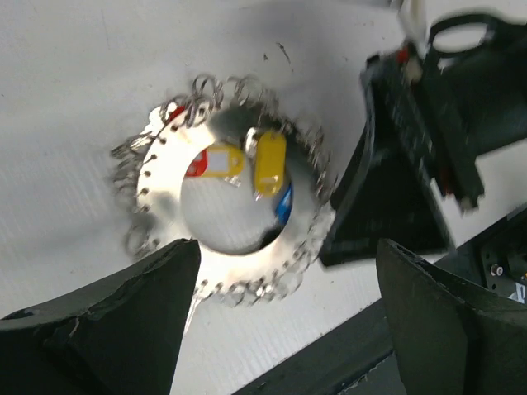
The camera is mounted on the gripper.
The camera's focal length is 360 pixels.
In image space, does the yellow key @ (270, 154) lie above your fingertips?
yes
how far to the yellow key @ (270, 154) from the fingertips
137 millimeters
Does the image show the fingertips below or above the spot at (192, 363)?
above
